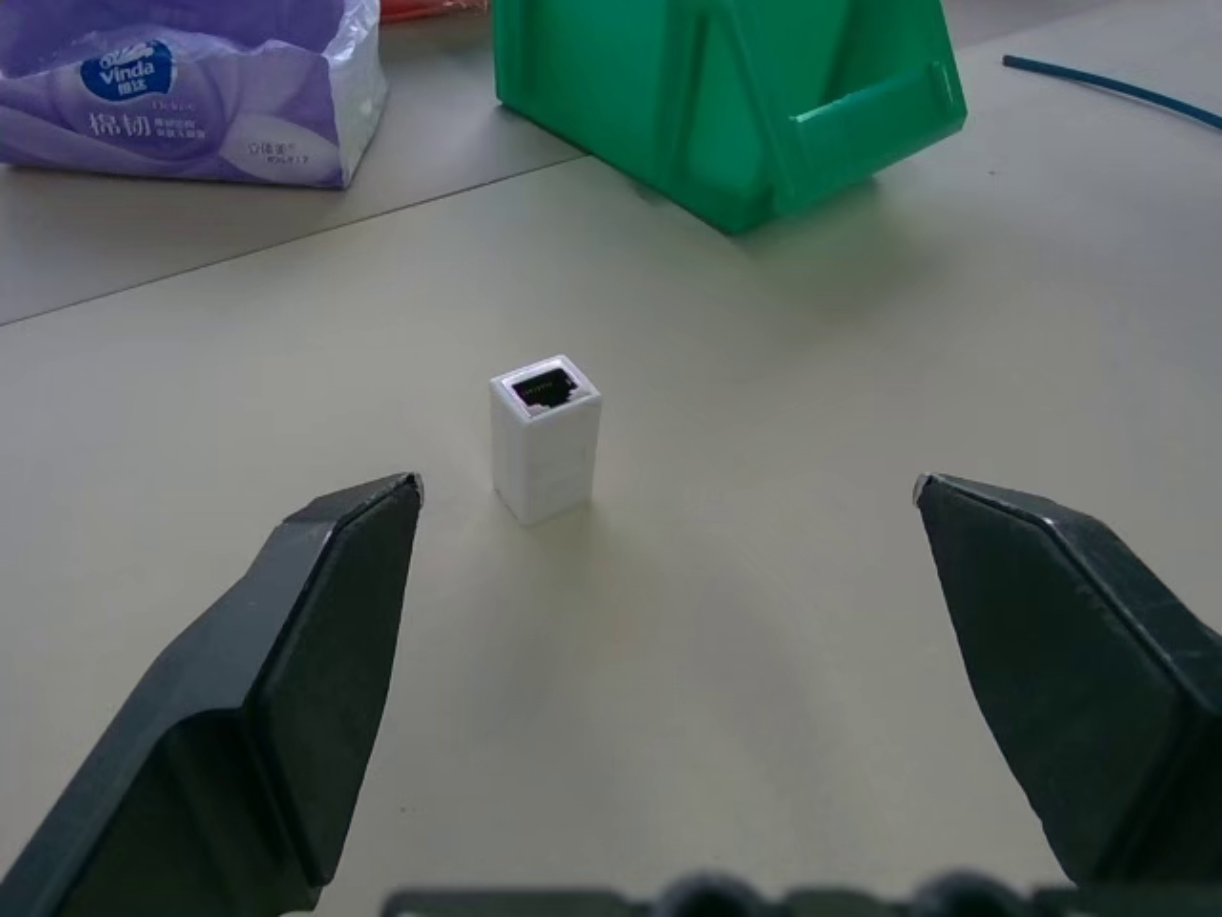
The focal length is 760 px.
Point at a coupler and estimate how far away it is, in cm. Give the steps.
Pixel: (548, 440)
Opposite edges: (491, 440), (596, 438)
Size in the image = √((596 − 491)² + (440 − 438)²) = 105 px
Actual size ≈ 2.5 cm
Distance = focal length × actual size / size in the image = 760 × 2.5 / 105 = 18.1 cm
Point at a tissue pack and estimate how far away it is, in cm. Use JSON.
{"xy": [191, 86], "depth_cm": 24.4}
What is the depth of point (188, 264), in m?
0.248
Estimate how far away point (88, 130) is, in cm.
25.1
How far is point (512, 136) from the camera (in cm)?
32.1
